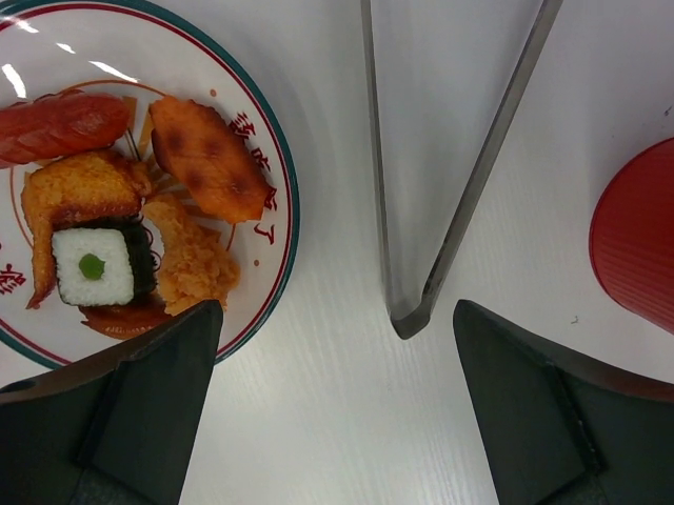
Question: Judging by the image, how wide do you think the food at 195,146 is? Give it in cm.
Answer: About 3.6 centimetres, judging by the image.

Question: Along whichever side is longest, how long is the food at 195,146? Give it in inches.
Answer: Best guess, 3.0 inches.

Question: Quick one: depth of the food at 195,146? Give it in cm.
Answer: Approximately 19.7 centimetres.

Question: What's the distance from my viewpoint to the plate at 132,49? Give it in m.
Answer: About 0.197 metres from the camera.

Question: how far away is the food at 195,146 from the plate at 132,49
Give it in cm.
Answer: Around 5.6 centimetres.

